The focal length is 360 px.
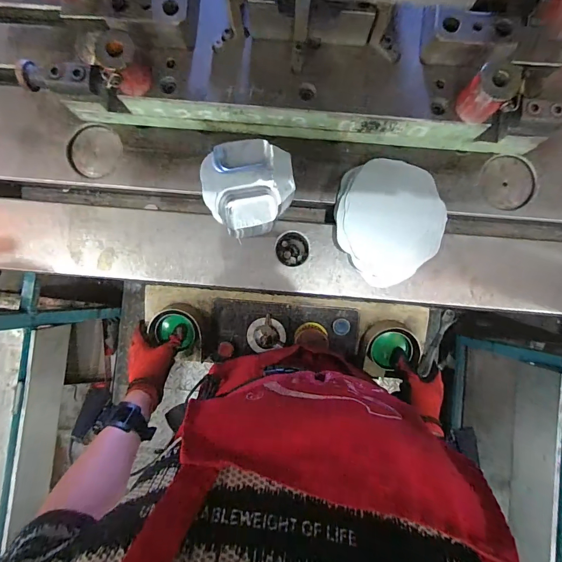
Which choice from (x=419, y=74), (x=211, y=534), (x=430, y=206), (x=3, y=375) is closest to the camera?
(x=211, y=534)

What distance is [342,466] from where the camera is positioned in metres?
0.240

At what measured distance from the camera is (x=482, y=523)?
0.242 metres

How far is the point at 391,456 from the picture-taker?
25.5 cm

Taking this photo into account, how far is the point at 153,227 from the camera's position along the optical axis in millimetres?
557

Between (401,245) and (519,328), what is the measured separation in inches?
36.05

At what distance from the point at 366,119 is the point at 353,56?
77mm

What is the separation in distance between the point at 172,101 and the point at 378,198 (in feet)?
1.035

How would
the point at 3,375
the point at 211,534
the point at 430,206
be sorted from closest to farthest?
the point at 211,534 < the point at 430,206 < the point at 3,375

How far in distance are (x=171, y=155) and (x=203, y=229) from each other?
12.5cm

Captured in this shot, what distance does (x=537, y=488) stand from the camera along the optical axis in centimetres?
89.8

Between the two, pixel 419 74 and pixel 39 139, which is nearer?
pixel 419 74

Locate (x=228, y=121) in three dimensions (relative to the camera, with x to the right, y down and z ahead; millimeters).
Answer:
(-76, -232, 521)

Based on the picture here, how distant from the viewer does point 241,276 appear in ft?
1.839

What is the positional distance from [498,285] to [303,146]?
373mm

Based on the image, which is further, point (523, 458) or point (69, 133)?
point (523, 458)

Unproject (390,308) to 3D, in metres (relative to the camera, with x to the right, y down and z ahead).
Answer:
(0.189, 0.048, 0.618)

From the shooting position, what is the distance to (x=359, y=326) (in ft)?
2.054

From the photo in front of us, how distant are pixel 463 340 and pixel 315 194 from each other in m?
1.128

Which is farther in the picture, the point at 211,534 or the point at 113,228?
the point at 113,228

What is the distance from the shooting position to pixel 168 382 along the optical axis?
29.79 inches

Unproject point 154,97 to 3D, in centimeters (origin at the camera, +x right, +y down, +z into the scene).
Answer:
(-16.9, -24.6, 47.9)

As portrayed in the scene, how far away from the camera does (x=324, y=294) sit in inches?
21.86
